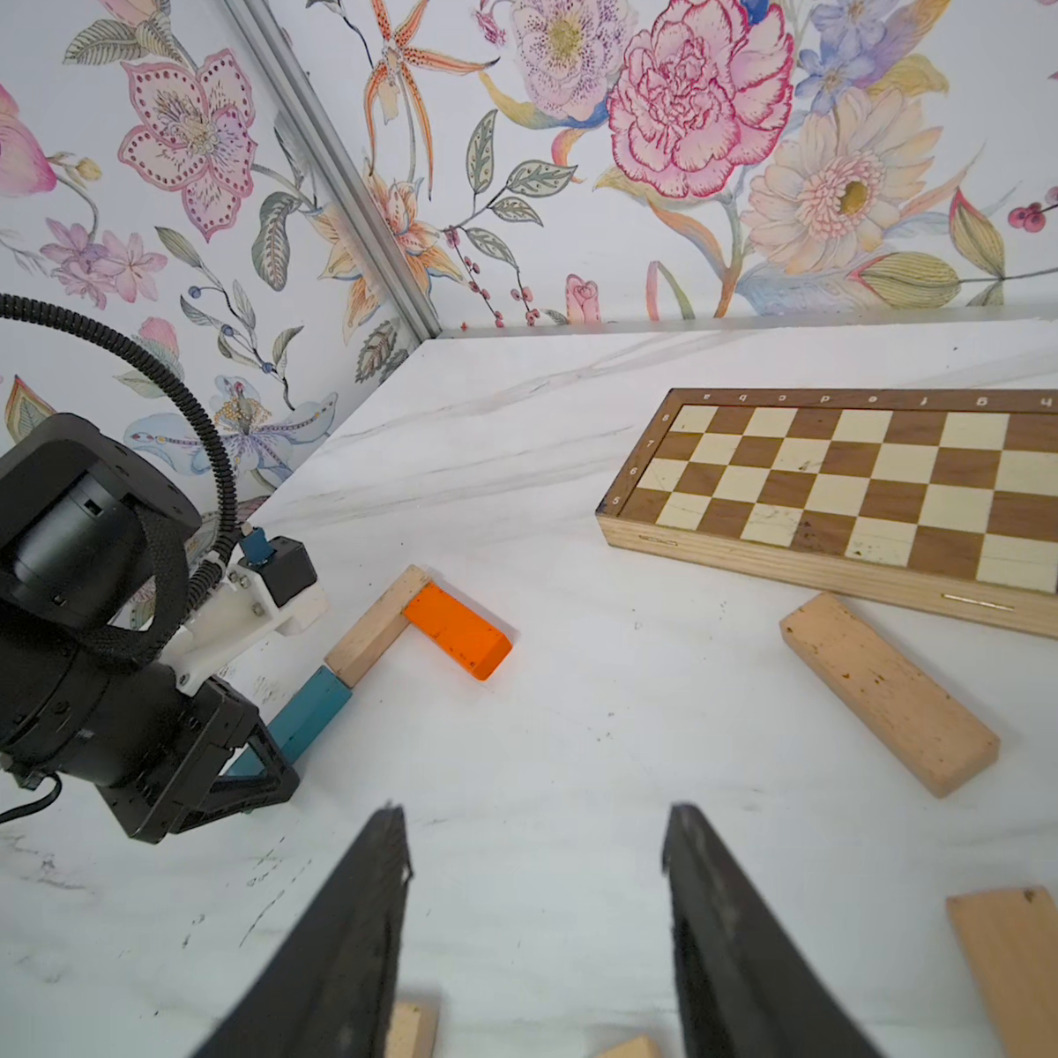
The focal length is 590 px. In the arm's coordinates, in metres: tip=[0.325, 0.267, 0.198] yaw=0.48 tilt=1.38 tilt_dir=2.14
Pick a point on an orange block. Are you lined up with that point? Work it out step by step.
Orange block: pixel (455, 632)
Going straight down, the gripper lands: below the image
Gap right in the image ≈ -0.129 m
Gap up in the image ≈ 0.211 m
Image right, in the arm's axes = (cos(yaw), sin(yaw)) = (cos(0.48), sin(0.48)) = (0.887, 0.462)
Image up, in the arm's axes = (-sin(yaw), cos(yaw)) = (-0.462, 0.887)
Move = gap right × image right + gap up × image up = -0.129 × (0.887, 0.462) + 0.211 × (-0.462, 0.887) = (-0.212, 0.128) m
New position = tip + move = (0.325, 0.267) + (-0.212, 0.128) = (0.113, 0.395) m
Distance to move = √((-0.212)² + 0.128²) = 0.248 m
Lined up (within 0.02 m)? 0.248 ≥ 0.02, so no
